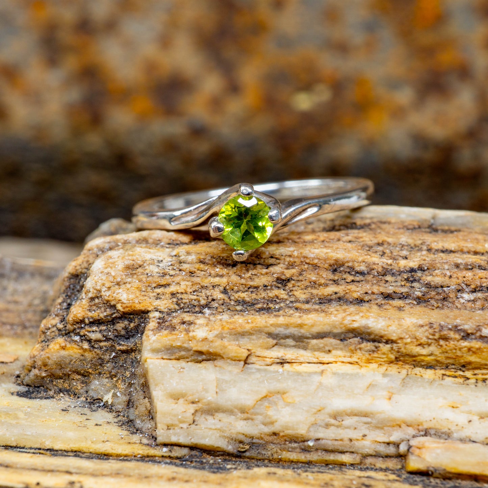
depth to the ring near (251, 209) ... 6 cm.
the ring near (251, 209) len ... 2 cm.
